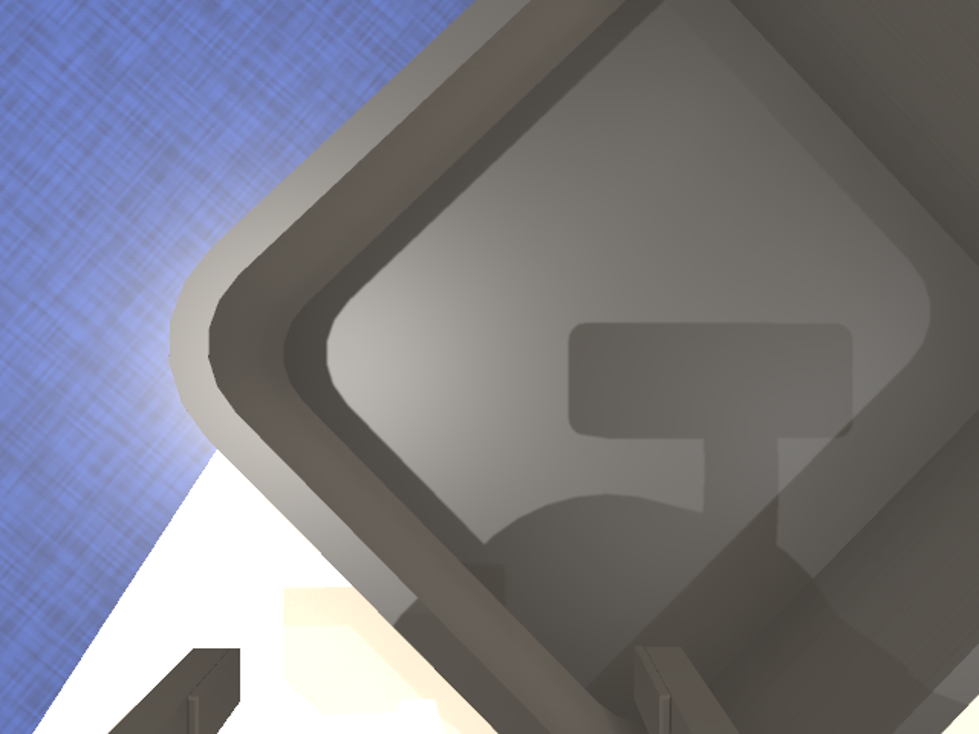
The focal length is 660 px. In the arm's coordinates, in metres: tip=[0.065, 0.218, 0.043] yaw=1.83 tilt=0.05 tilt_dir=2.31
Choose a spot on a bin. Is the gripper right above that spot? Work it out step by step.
Bin: at (634, 358)
Where the gripper would land: (443, 592)
Error right in the image: about 0.055 m
Error up in the image: about 0.066 m
Image right, in the arm's axes = (cos(yaw), sin(yaw)) = (cos(1.83), sin(1.83)) = (-0.256, 0.967)
Image up, in the arm's axes = (-sin(yaw), cos(yaw)) = (-0.967, -0.256)
Move = error right * image right + error up * image up = 0.055 * (-0.256, 0.967) + 0.066 * (-0.967, -0.256) = (-0.078, 0.036) m
New position = tip + move = (0.065, 0.218) + (-0.078, 0.036) = (-0.013, 0.254) m
Distance to move = sqrt((-0.078)^2 + 0.036^2) = 0.086 m
Lined up (within 0.02 m)? 0.086 >= 0.02, so no
